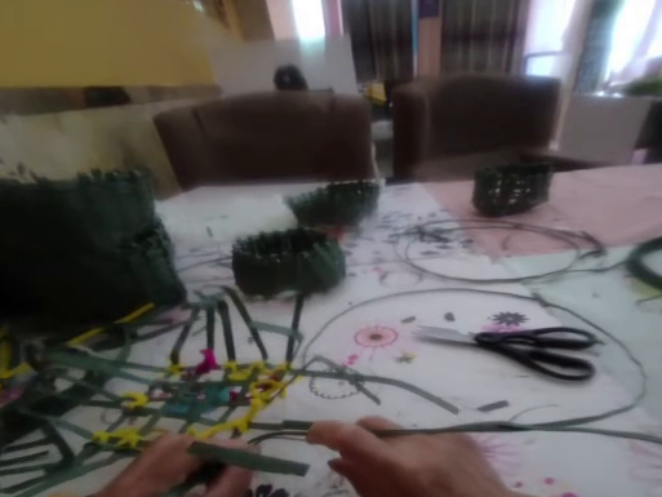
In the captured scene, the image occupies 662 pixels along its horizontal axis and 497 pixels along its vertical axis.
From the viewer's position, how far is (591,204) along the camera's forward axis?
34.15 inches

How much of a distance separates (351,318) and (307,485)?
0.277m

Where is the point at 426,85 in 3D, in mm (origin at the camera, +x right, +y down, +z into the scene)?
(342, -719, 1627)

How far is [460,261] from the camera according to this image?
639 mm

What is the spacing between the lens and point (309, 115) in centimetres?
158.5

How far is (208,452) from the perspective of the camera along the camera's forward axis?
0.573 ft

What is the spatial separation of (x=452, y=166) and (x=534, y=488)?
1.565 m

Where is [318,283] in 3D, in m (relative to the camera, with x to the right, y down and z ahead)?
(-0.017, 0.065, 0.569)

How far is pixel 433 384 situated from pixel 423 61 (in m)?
5.629

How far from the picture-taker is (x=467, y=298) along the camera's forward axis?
0.522 meters

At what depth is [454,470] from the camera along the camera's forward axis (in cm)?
17.2

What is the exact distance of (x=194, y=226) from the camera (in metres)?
0.971

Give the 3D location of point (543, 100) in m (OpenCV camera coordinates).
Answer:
(0.789, -0.701, 1.661)

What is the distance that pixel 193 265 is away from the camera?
0.773 m

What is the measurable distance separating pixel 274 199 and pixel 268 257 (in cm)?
53.3

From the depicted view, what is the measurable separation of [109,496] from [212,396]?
0.144 m

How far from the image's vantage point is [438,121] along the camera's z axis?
1.630 meters
